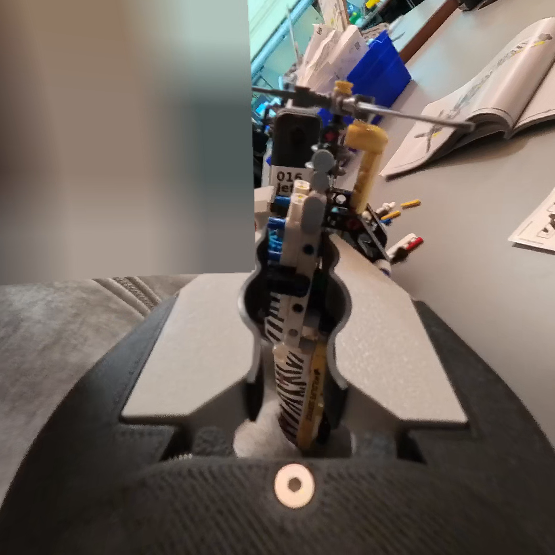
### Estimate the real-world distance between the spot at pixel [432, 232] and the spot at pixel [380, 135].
18.3 centimetres

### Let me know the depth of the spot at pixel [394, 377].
7.0 centimetres

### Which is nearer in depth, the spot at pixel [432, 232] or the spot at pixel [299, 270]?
The spot at pixel [299, 270]

